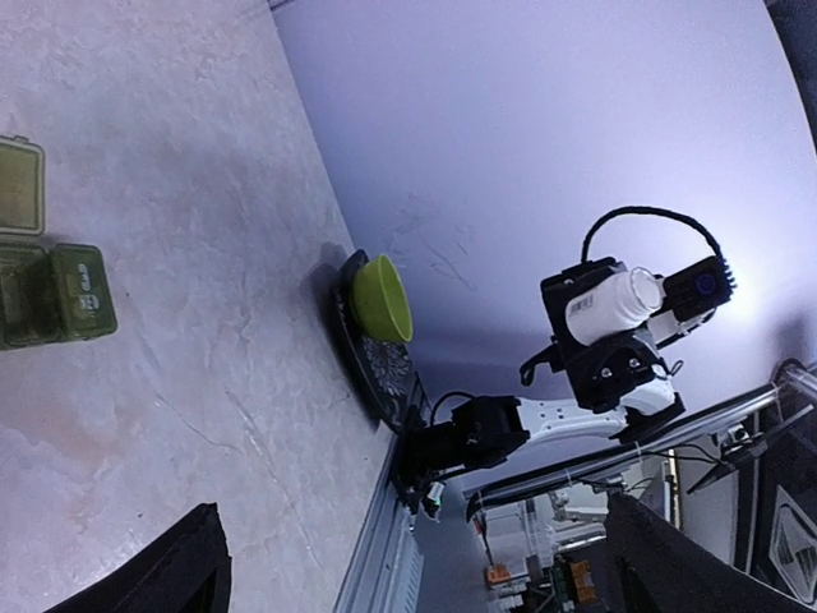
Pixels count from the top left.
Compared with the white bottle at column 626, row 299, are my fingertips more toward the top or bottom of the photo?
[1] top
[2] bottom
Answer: 2
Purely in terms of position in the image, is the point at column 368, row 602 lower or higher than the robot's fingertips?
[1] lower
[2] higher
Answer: 1
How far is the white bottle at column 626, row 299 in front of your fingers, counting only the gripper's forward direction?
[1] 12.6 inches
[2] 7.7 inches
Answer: 2
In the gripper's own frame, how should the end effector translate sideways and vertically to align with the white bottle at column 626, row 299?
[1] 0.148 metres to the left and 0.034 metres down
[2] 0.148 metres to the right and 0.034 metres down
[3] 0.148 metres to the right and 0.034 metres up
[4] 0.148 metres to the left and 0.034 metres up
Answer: 2
